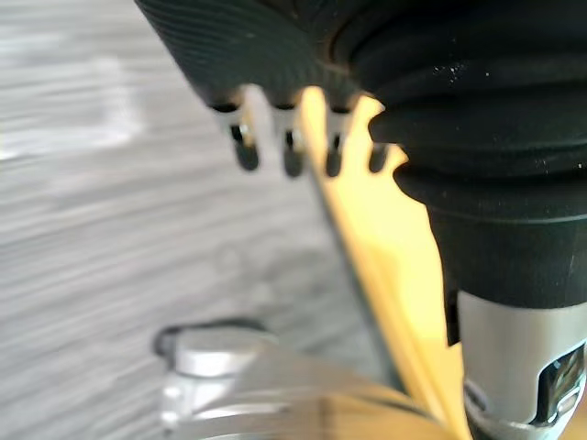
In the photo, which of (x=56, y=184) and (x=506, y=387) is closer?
(x=506, y=387)

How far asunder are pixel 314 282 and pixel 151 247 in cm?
32.8

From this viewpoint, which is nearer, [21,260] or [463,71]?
[463,71]

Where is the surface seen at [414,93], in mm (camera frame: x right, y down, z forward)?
(25, -29, 61)

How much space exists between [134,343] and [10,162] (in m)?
0.409

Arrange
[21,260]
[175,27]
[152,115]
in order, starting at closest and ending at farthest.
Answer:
[175,27], [21,260], [152,115]

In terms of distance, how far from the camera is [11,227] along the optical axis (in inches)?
18.49

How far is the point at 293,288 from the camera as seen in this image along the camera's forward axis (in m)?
0.575

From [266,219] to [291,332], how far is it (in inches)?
9.43

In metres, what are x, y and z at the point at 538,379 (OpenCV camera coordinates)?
(0.060, 0.038, 0.070)

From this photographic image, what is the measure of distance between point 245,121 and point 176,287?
1.506 feet

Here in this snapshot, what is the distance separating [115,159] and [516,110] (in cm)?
67.4

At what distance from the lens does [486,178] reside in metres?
0.057

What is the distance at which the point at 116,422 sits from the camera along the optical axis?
16.49 inches

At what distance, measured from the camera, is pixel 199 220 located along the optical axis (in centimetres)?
56.7

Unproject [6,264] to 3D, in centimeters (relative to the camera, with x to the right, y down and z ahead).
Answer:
(-48.1, 5.9, 44.5)

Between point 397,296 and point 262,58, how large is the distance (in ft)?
1.292

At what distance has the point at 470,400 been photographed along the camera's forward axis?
0.089m

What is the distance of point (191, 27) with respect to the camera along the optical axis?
7.1cm

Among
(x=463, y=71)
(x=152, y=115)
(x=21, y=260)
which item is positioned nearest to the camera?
(x=463, y=71)

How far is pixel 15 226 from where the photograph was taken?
1.548 ft

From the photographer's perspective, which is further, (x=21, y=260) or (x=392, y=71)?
(x=21, y=260)

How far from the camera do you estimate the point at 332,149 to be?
0.169 metres
